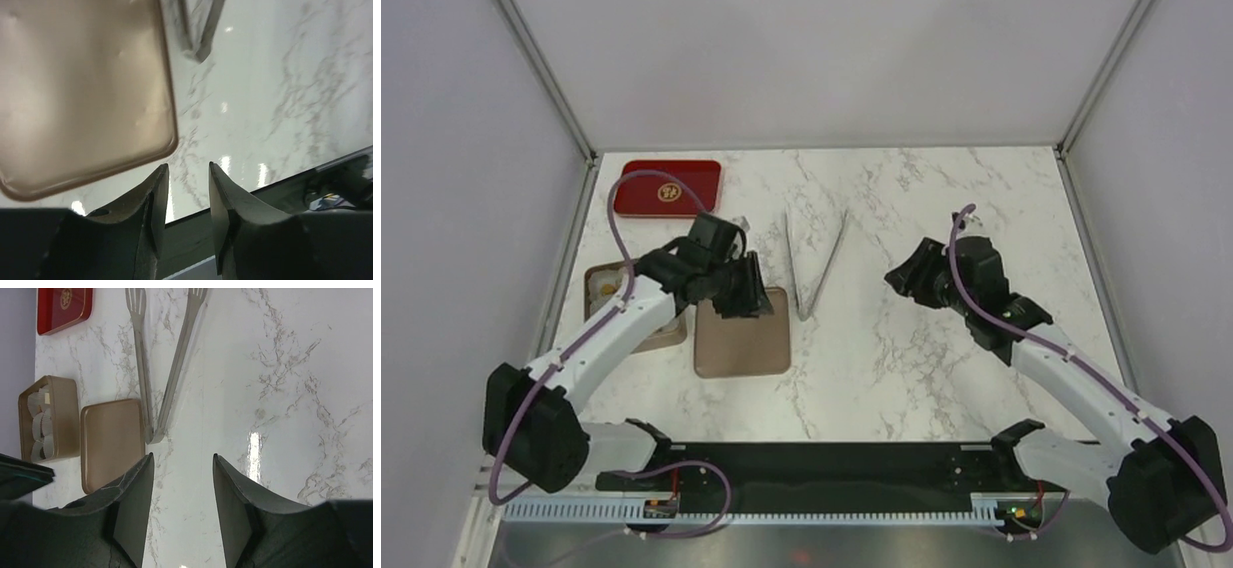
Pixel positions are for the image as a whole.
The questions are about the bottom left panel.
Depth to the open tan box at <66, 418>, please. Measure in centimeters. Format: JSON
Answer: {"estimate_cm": 49.0}
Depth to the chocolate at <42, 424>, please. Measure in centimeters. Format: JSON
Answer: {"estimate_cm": 56.1}
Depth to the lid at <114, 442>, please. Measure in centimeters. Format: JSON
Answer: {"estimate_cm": 43.7}
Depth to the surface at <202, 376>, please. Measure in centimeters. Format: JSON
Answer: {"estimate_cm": 32.1}
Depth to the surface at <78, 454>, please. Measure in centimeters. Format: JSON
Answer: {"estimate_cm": 50.7}
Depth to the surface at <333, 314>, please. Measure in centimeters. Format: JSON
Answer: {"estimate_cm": 22.9}
